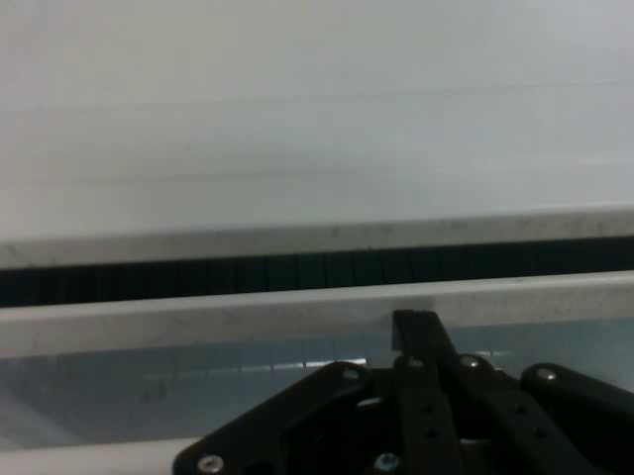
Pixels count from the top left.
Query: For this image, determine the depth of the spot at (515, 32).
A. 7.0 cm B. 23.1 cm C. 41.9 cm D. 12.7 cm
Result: B. 23.1 cm
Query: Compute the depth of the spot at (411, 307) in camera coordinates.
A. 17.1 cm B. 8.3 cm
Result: A. 17.1 cm
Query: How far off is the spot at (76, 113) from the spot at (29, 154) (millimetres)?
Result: 22 mm
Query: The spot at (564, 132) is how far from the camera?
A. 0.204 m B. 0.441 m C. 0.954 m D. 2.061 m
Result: A. 0.204 m
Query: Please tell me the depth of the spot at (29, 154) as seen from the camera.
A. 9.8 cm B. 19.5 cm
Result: B. 19.5 cm
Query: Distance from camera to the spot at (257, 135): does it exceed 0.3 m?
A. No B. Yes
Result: A. No
